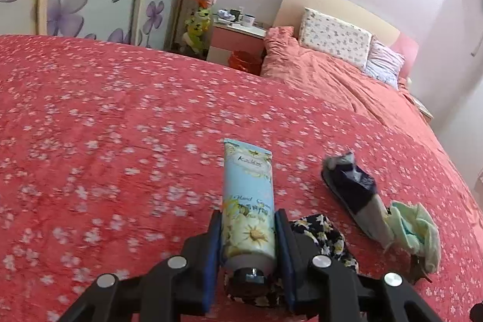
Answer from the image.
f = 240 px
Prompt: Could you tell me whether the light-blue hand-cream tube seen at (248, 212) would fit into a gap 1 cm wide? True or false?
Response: false

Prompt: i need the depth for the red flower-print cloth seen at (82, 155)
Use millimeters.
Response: 172 mm

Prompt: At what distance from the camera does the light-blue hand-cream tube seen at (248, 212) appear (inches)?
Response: 4.2 in

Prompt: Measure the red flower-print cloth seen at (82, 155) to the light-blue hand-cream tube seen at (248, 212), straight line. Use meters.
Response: 0.164 m

